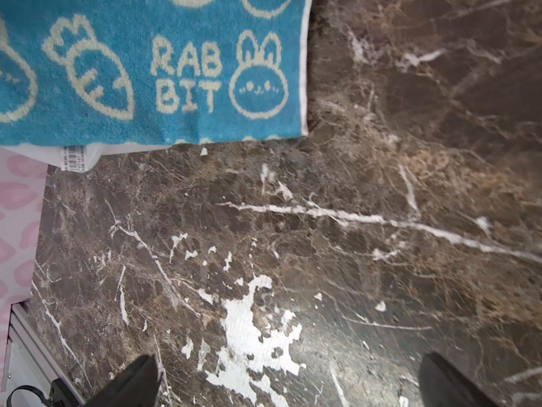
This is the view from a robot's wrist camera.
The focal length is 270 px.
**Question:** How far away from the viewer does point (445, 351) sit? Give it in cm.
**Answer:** 18.2 cm

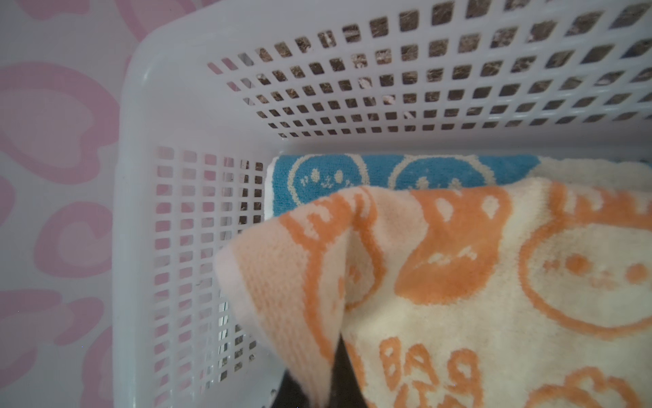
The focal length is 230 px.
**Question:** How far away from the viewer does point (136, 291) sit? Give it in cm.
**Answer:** 13.4 cm

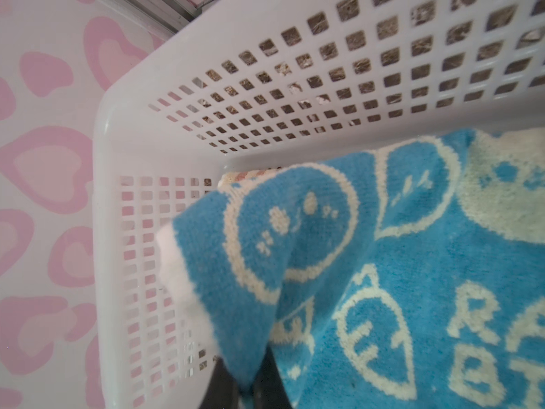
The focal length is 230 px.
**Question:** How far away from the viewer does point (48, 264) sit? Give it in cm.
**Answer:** 18.3 cm

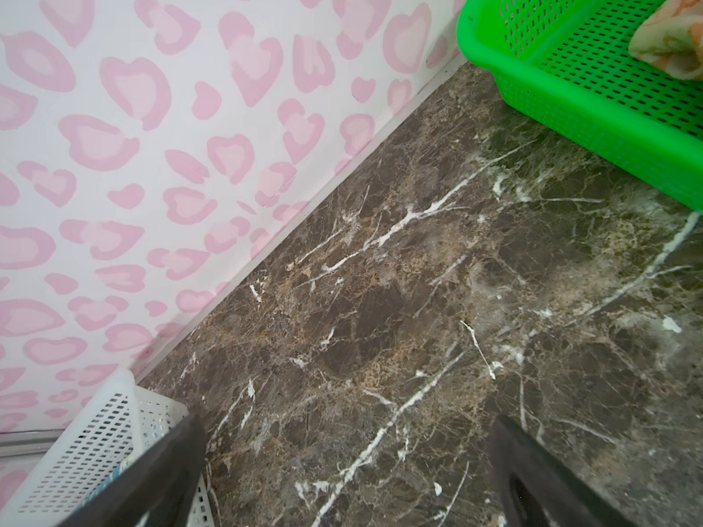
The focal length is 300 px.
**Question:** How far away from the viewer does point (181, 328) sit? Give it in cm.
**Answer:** 54.1 cm

